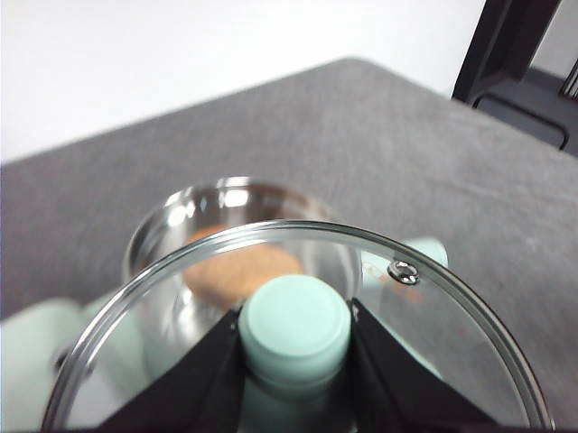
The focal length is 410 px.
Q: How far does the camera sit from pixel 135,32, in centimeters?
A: Approximately 56.2 cm.
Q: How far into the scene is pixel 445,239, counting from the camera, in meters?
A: 0.522 m.
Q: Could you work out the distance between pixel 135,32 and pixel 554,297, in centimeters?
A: I'd say 62.5 cm.
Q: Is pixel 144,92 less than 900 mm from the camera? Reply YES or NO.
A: YES
